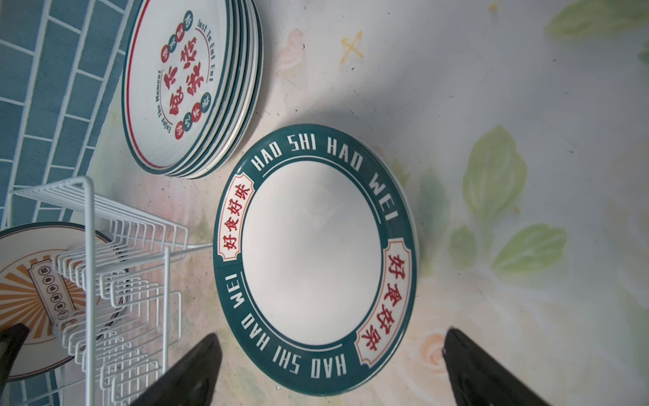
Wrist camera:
Going by the picture, should the dish rack at (145, 322) be shifted right or left to make it less off-centre?
=> Right
If you cut the photo in half but wanted to keep the part of the dish rack at (145, 322), which half would you throw away, right or left?
=> Right
